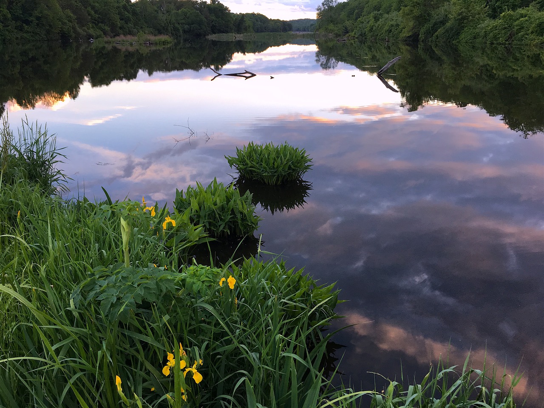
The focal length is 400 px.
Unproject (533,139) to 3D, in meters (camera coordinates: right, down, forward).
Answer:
(6.95, -1.72, 10.55)

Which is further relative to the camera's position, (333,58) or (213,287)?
(333,58)

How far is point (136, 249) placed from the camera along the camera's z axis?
3.02 m

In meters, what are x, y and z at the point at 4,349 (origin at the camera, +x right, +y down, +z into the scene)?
(-1.54, 0.83, 2.27)

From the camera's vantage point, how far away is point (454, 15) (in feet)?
143

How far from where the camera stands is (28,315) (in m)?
2.46

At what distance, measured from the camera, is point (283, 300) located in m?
2.98

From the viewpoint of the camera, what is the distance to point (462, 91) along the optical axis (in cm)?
1786

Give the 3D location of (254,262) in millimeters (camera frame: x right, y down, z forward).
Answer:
(-163, 557, 3754)

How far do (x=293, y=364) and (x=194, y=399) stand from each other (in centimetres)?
60

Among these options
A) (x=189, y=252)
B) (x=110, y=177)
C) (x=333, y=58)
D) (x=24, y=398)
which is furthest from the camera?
(x=333, y=58)

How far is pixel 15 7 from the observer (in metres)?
54.7

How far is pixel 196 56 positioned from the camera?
43.5 metres

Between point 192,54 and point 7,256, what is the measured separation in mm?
47361

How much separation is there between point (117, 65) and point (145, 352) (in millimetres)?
33935

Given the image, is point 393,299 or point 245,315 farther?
point 393,299

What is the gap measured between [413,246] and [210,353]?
12.0ft

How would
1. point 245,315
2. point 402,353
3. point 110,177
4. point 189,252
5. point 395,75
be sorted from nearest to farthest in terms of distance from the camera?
point 245,315
point 402,353
point 189,252
point 110,177
point 395,75

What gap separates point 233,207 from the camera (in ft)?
17.6

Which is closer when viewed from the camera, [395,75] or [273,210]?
[273,210]

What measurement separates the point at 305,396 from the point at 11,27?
2579 inches

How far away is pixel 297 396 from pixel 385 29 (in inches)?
2699

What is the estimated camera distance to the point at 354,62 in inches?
1362
